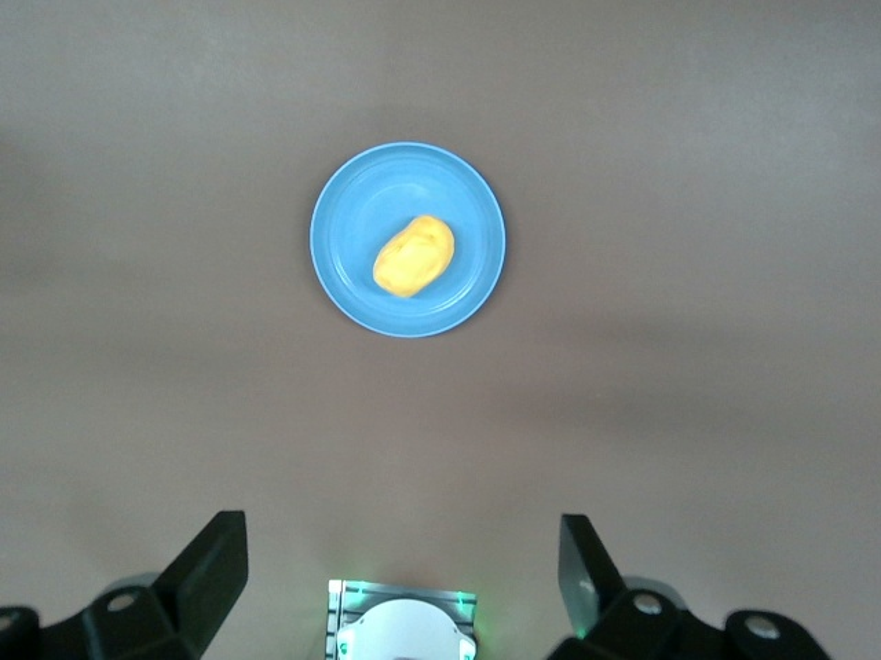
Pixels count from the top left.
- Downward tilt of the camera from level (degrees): 74
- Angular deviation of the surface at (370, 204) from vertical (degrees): 86
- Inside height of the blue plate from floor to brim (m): 0.019
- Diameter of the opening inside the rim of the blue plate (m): 0.188
